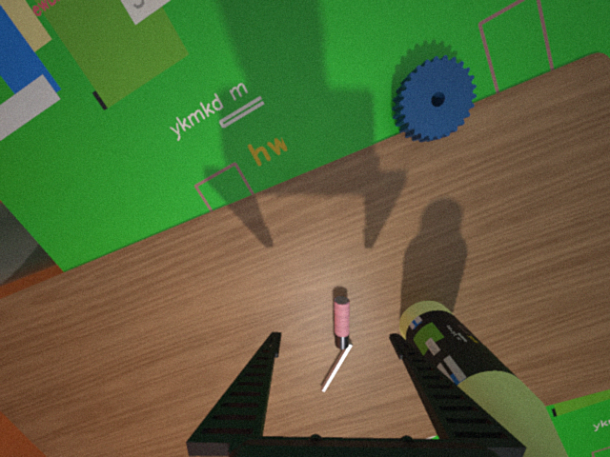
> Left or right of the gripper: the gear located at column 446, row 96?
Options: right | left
right
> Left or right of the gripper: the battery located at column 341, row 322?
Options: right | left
right
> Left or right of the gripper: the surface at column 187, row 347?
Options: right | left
left
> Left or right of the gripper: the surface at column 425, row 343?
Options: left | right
right
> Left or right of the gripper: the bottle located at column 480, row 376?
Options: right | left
right
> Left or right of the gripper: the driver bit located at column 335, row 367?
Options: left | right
right
